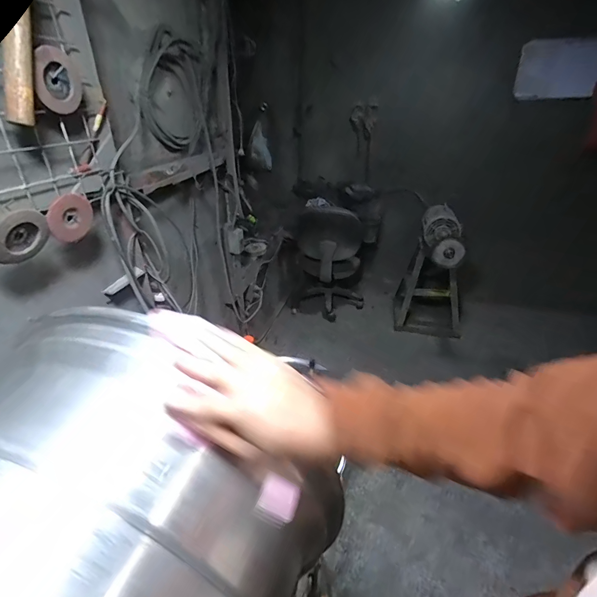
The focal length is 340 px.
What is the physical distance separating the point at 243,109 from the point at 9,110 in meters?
1.46

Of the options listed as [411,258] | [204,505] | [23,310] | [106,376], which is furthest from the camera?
[411,258]

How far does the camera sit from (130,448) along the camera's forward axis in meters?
0.27

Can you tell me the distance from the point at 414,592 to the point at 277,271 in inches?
57.41

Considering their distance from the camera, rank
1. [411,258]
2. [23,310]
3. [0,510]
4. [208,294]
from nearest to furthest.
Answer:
[0,510]
[23,310]
[208,294]
[411,258]

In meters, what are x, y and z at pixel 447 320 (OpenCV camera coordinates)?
(0.840, 0.124, 1.903)

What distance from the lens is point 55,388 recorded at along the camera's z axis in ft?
0.99

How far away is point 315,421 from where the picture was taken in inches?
11.10

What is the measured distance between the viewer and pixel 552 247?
1.44 m

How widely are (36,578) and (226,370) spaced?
163mm

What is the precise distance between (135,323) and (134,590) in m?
0.21

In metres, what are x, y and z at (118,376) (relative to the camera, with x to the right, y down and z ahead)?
(-0.159, 0.068, 0.307)

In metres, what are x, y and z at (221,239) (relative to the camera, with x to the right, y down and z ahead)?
(-0.293, -0.225, 1.302)

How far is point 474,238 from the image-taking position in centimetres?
155.5

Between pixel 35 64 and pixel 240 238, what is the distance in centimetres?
82.0

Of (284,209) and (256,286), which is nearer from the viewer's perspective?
(256,286)

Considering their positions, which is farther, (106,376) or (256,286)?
(256,286)

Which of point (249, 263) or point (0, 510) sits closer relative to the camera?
point (0, 510)

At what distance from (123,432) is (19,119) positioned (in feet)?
1.68

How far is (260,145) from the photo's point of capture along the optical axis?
6.141ft

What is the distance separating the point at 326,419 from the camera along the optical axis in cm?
28.9

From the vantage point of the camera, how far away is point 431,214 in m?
1.66

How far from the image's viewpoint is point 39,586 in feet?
0.62
